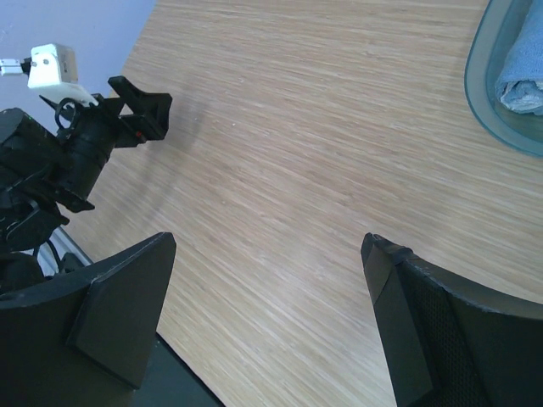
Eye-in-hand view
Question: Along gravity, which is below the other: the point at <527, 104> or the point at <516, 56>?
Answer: It's the point at <527, 104>.

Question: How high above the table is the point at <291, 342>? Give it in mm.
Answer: Its height is 0 mm.

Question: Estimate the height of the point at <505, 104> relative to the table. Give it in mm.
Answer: It's 22 mm up.

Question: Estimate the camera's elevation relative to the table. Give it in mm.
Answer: It's 352 mm up.

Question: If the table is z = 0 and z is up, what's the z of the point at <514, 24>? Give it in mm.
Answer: It's 42 mm up.

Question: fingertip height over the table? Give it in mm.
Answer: I'd estimate 224 mm.

